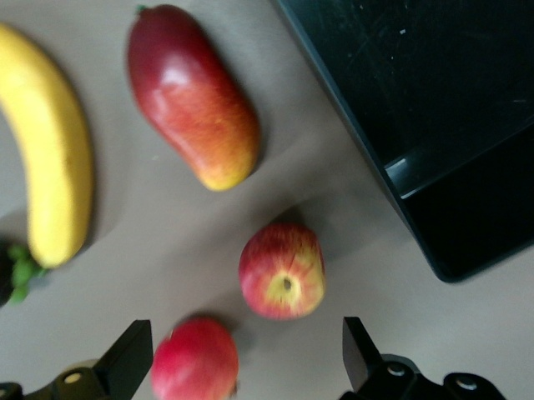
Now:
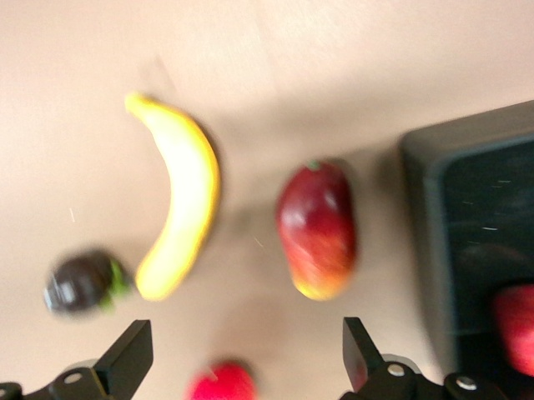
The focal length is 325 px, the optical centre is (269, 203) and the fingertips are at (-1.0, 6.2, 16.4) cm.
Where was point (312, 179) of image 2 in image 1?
[151, 24]
